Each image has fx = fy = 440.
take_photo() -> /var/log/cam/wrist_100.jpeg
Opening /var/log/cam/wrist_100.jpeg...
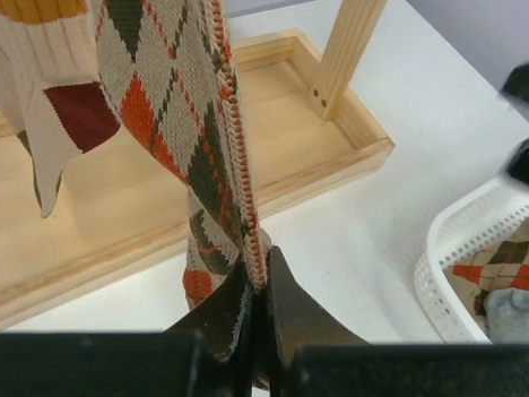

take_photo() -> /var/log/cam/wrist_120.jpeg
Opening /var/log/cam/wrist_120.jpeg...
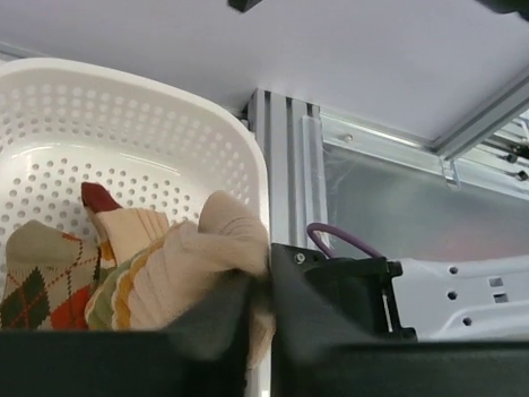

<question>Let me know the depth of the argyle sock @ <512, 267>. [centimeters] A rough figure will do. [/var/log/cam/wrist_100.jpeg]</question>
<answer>around 52 centimetres</answer>
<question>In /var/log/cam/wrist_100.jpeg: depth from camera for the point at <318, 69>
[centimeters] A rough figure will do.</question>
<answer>around 61 centimetres</answer>
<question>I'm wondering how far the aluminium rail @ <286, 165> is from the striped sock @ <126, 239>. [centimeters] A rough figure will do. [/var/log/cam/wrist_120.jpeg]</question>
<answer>around 22 centimetres</answer>
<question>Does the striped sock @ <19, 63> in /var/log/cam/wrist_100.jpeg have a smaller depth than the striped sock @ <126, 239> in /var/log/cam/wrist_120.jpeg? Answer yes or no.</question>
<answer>yes</answer>
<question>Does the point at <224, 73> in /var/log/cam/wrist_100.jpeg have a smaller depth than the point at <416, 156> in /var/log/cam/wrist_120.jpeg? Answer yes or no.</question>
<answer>yes</answer>
